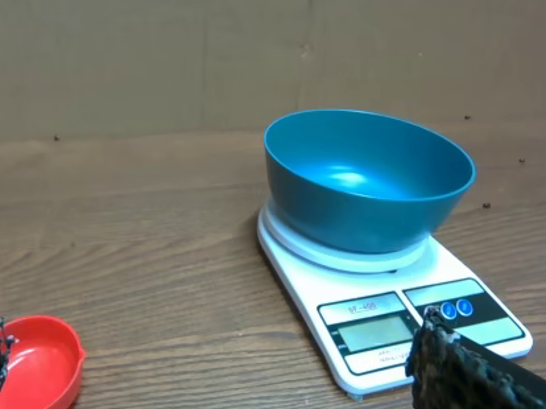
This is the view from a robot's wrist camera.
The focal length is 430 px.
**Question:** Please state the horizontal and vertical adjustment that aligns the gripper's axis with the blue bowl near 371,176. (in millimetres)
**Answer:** 156 mm to the right and 101 mm down

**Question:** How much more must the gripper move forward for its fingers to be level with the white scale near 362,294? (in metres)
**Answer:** 0.181 m

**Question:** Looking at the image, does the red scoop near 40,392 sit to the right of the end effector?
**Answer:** nope

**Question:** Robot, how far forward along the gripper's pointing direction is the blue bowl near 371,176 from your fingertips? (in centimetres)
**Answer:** 31.4 cm

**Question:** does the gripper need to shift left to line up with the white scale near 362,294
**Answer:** nope

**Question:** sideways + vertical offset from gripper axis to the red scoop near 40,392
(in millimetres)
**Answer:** 103 mm to the left and 150 mm down

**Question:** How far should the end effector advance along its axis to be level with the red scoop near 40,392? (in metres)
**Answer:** 0.105 m

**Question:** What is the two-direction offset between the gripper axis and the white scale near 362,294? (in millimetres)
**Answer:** 111 mm to the right and 138 mm down

